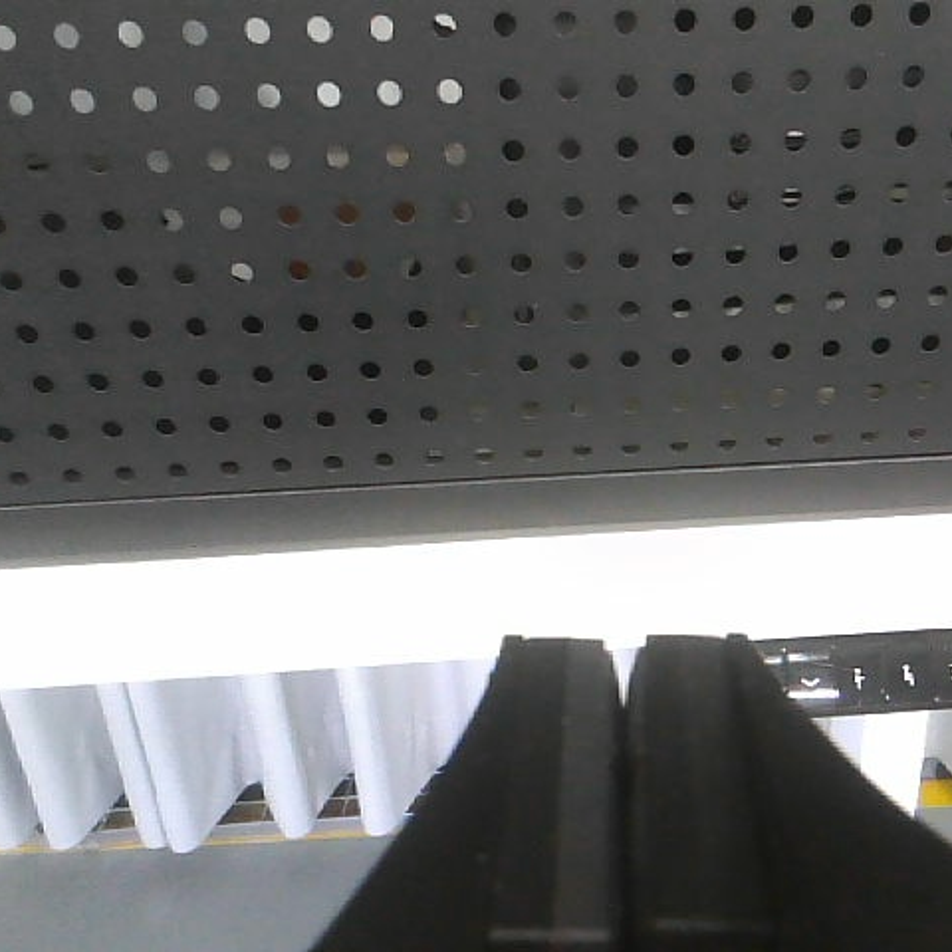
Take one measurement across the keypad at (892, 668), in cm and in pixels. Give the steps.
Real span ≈ 2.6 cm
Edges: (890, 633), (895, 713)
Span in the image = √((895 - 890)² + (713 - 633)²) = 80 px
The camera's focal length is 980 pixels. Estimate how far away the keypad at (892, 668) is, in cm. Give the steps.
Depth = focal length × real span / span in the image = 980 × 2.6 / 80 = 31.9 cm
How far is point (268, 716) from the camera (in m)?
1.16
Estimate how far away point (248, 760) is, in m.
1.25
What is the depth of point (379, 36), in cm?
25.7
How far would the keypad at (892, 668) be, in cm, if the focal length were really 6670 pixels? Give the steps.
Depth = focal length × real span / span in the image = 6670 × 2.6 / 80 = 216.8 cm
